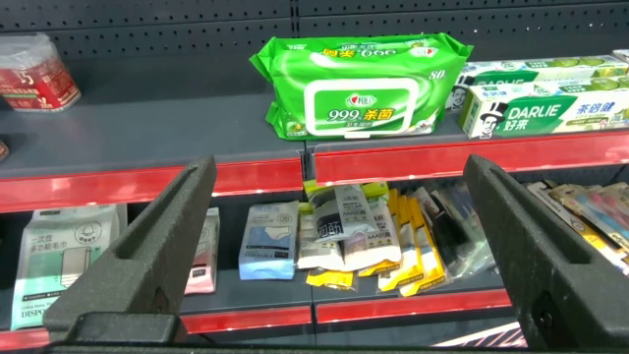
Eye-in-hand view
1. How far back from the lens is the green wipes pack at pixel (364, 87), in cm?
27.2 cm
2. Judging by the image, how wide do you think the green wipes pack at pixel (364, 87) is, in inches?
3.6 in
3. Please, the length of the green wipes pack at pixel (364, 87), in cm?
15.3 cm
